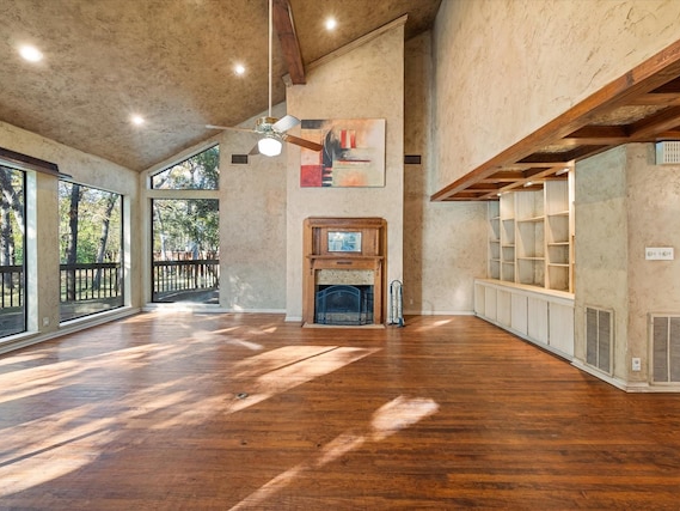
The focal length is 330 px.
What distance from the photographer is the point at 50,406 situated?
9.73ft

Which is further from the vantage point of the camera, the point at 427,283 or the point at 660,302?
the point at 427,283

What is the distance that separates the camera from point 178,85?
5387 millimetres

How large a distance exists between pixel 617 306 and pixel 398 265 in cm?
347

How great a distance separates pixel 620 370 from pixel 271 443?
3.51 meters

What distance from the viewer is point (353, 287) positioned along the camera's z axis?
6.43m

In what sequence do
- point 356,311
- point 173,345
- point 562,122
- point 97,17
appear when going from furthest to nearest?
point 356,311 → point 173,345 → point 97,17 → point 562,122

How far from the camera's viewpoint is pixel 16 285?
4.94m

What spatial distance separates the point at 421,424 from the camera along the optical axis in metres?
2.66

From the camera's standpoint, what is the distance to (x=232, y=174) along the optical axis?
7446 millimetres

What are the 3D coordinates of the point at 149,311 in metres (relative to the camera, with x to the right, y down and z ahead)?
(-4.26, 1.26, 7.40)

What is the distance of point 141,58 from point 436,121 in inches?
206

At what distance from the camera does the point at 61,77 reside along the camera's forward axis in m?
4.28

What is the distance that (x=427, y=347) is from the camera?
15.8 feet

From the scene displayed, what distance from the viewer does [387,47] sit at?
6.37m

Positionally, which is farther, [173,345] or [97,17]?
[173,345]

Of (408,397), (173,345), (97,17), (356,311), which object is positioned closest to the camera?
(408,397)

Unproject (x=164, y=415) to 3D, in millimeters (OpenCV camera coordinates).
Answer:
(-1487, 1356, 2792)

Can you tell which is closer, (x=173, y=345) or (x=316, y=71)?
(x=173, y=345)

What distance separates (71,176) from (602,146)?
7.53 meters

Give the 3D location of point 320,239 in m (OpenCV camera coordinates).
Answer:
(-0.37, -0.30, 6.37)

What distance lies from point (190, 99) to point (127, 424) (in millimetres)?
5320

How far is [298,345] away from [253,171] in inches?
169
